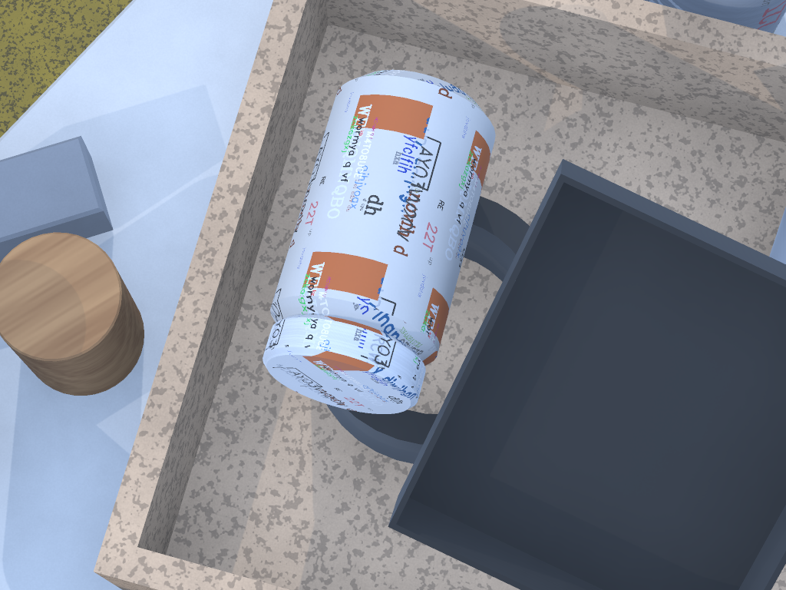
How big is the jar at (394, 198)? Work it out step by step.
Physical size ~ 12.2 cm
Edge pixels: (331, 405), (432, 77)
Size in pixels = sqrt((432 - 331)**2 + (405 - 77)**2) = 343 px
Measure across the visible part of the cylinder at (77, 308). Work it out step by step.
Physical size ~ 4.7 cm
Edge pixels: (9, 346), (124, 283)
Size in pixels = sqrt((124 - 9)**2 + (346 - 283)**2) = 131 px
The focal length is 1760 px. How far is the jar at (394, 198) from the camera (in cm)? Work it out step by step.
Distance = focal length * physical size / size in pixels = 1760 * 12.2 / 343 = 62.6 cm
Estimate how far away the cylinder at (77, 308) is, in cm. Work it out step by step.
Distance = focal length * physical size / size in pixels = 1760 * 4.7 / 131 = 63.1 cm
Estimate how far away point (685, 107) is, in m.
0.72
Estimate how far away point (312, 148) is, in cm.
72.6
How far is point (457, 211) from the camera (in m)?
0.62
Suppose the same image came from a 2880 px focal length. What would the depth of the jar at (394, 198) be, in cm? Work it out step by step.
Distance = focal length * physical size / size in pixels = 2880 * 12.2 / 343 = 102.4 cm
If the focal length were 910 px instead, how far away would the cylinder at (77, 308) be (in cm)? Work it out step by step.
Distance = focal length * physical size / size in pixels = 910 * 4.7 / 131 = 32.6 cm
